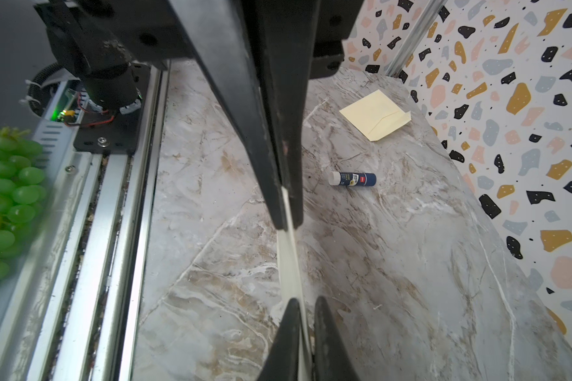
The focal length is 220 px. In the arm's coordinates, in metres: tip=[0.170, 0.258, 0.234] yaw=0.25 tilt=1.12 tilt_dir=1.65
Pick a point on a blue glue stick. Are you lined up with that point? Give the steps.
Blue glue stick: at (339, 178)
Where the gripper would land, going straight down: (245, 338)
Offset right in the image ≈ 0.136 m
Offset up in the image ≈ 0.237 m
Image right, in the arm's axes = (cos(yaw), sin(yaw)) = (cos(0.25), sin(0.25)) = (0.969, 0.247)
Image up, in the arm's axes = (-sin(yaw), cos(yaw)) = (-0.247, 0.969)
Move = offset right × image right + offset up × image up = 0.136 × (0.969, 0.247) + 0.237 × (-0.247, 0.969) = (0.073, 0.263) m
New position = tip + move = (0.170, 0.258) + (0.073, 0.263) = (0.243, 0.521) m
Distance to move = √(0.073² + 0.263²) = 0.273 m
Lined up (within 0.02 m)? 0.273 ≥ 0.02, so no
